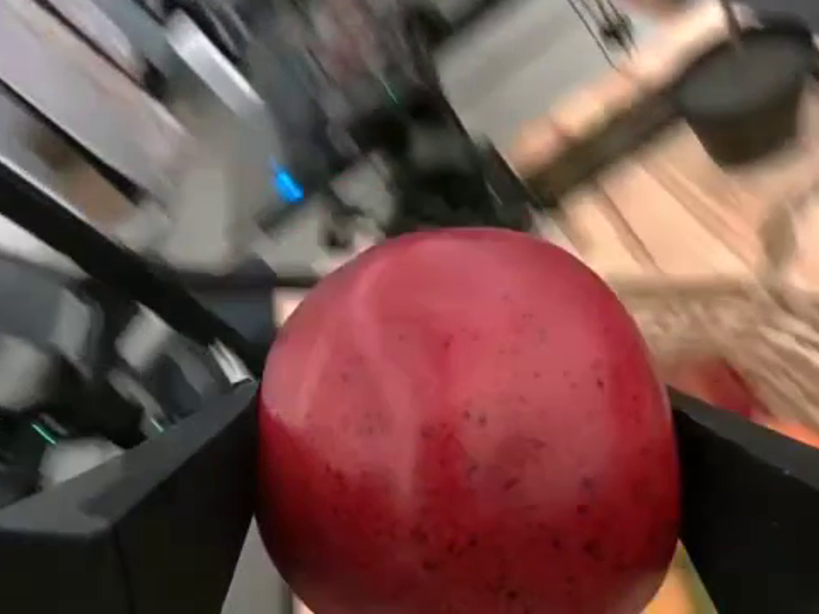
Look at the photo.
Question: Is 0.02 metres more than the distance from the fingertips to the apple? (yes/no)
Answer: No.

